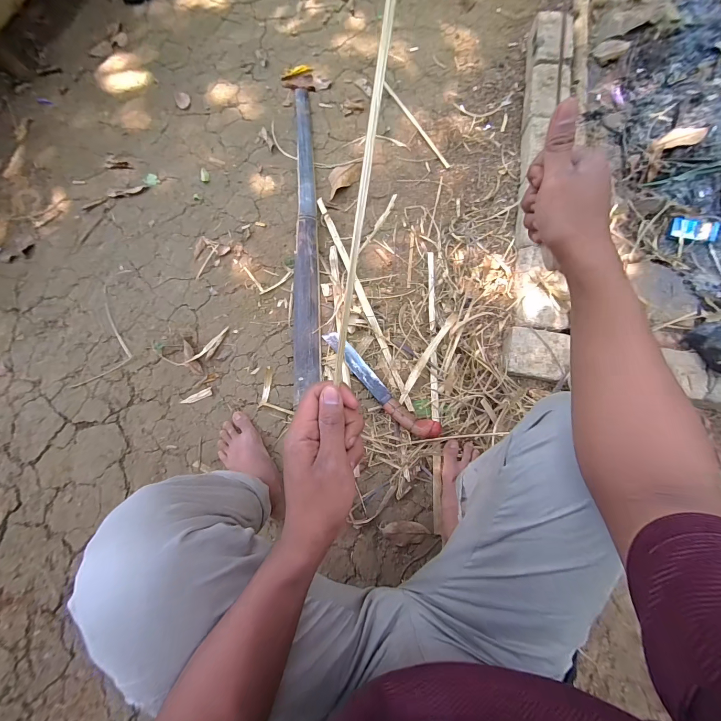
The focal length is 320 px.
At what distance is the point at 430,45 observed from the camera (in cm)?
113.9

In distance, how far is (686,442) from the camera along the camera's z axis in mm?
254

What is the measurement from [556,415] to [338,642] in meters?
0.372

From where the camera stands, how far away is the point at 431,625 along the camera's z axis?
16.00 inches

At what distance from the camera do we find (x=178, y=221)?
3.115ft

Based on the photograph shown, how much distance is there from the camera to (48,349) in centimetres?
84.5

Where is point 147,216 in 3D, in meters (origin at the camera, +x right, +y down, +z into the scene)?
(-0.639, -0.431, 0.960)

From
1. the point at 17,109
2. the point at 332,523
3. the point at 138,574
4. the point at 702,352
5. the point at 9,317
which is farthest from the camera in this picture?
the point at 17,109

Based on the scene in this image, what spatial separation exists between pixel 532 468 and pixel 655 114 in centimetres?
132.8

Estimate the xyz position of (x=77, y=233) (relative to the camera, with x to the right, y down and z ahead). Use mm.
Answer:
(-839, -376, 950)

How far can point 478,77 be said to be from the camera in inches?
42.45

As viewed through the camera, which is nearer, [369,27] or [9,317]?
[9,317]

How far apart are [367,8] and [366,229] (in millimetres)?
1024

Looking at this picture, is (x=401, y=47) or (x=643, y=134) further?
(x=401, y=47)

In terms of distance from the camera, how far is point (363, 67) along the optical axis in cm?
111.9

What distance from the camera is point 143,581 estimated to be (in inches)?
10.63

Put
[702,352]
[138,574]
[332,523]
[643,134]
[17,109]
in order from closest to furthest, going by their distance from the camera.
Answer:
[332,523], [138,574], [702,352], [643,134], [17,109]

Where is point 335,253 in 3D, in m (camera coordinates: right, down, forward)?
(-0.067, -0.287, 0.858)

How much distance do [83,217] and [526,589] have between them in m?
1.383

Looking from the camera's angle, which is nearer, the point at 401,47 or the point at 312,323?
the point at 312,323

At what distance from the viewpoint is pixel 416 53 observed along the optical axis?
112.8cm

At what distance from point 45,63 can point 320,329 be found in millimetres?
1516

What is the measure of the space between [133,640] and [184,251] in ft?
2.959
